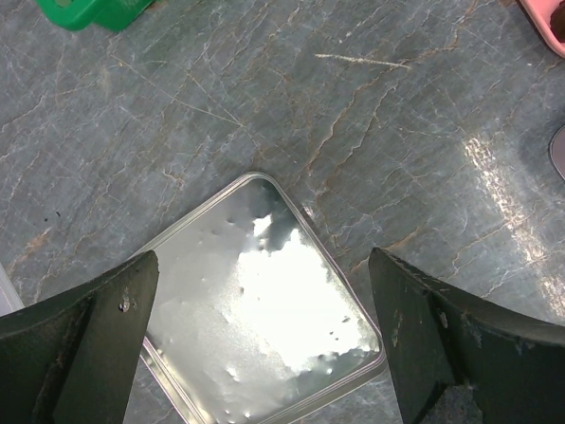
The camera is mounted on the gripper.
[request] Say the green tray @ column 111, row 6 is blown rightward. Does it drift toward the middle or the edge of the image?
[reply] The middle.
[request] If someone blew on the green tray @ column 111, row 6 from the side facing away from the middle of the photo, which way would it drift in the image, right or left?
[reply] Right.
